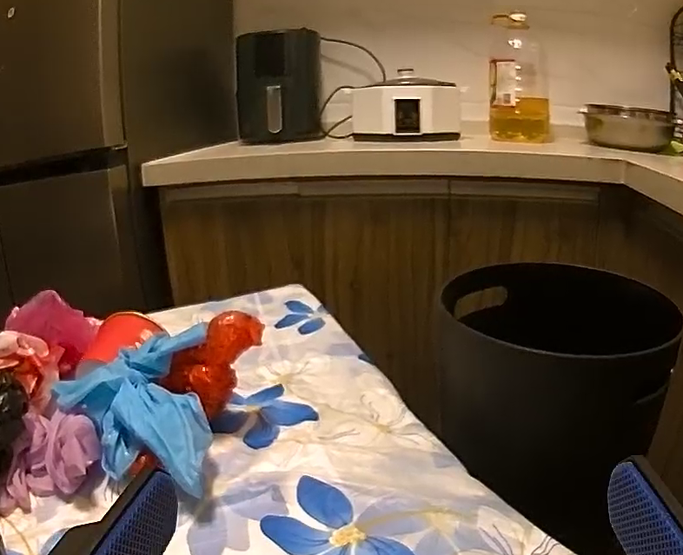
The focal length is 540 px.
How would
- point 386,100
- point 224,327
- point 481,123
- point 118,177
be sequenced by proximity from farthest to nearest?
point 481,123 → point 386,100 → point 118,177 → point 224,327

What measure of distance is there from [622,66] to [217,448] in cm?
148.2

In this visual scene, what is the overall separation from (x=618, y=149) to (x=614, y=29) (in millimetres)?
424

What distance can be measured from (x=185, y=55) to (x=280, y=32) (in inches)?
9.58

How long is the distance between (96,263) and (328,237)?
0.48 m

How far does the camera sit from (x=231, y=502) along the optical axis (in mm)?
315

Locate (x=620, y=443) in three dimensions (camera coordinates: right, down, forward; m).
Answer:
(0.218, 0.128, 0.359)

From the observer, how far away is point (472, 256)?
1.00 m

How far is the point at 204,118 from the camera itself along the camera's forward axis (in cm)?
132.7

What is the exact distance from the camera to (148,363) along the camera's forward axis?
354 mm

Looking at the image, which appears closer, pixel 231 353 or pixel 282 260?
pixel 231 353

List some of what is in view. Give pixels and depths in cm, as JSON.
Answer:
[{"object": "counter", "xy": [574, 161], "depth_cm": 88.8}, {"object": "black bin", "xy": [561, 369], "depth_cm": 33.7}]

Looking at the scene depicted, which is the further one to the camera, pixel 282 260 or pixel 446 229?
pixel 282 260

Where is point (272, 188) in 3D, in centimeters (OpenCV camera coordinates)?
(-13.7, -17.7, 103.2)

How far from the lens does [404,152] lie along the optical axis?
3.125 ft

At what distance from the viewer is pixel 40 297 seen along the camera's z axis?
17.37 inches

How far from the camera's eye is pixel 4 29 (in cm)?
87.8

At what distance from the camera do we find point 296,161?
0.99 m
